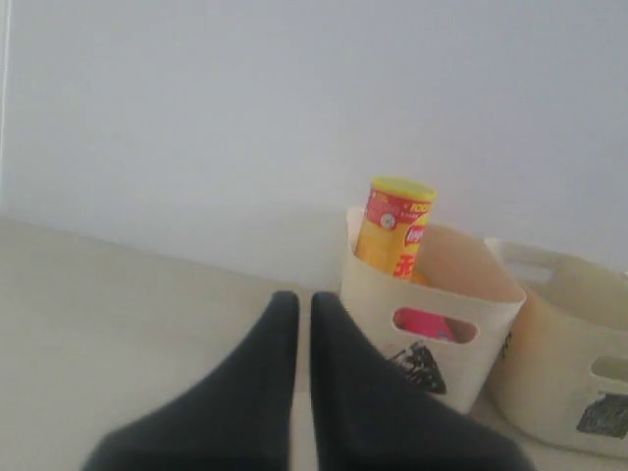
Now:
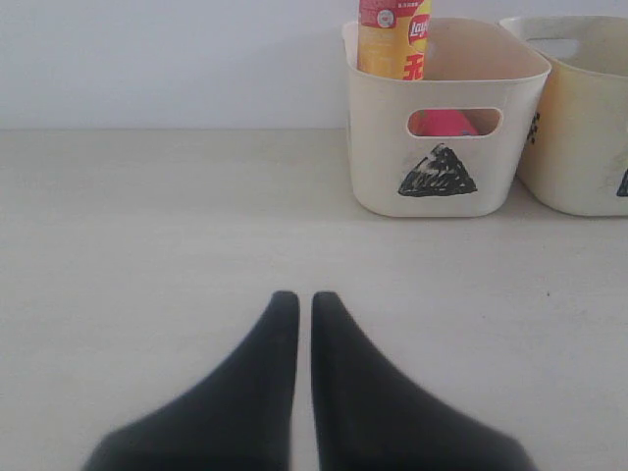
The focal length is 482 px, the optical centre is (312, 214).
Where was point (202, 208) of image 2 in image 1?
[178, 348]
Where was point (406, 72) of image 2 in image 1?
[398, 267]
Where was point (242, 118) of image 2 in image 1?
[238, 264]
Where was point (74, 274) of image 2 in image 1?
[33, 392]
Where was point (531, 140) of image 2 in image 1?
[501, 356]
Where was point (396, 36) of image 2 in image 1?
[394, 237]
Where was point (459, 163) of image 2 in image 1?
[434, 363]
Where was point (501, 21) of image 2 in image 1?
[486, 239]
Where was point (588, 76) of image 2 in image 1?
[557, 314]
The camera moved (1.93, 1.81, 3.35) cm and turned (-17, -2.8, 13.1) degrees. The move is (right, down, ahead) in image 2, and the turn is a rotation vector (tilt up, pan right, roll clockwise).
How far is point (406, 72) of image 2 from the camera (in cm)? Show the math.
In image 1: (398, 267)
Lens distortion: small
With the camera's turn undone = (398, 267) rotated by (17, 2.8, -13.1) degrees = (418, 99)
Parallax in y = 99 - 72 = 27 px
Pixels from centre = 99 - 214 = -115 px
Depth = (focal length * move down - pixels from centre * move ahead) / parallax = (482 * 1.81 - (-115) * 3.35) / 27 = (872.42 - (-385.25)) / 27 = 1257.67 / 27 = 46.6 cm
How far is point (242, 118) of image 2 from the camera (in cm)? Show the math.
In image 1: (238, 264)
Lens distortion: small
With the camera's turn undone = (238, 264) rotated by (17, 2.8, -13.1) degrees = (258, 134)
Parallax in x = 258 - 242 = 16 px
Pixels from centre = 258 - 312 = -54 px
Depth = (focal length * move right - pixels from centre * move ahead) / parallax = (482 * 1.93 - (-54) * 3.35) / 16 = (930.26 - (-180.9)) / 16 = 1111.16 / 16 = 69.4 cm
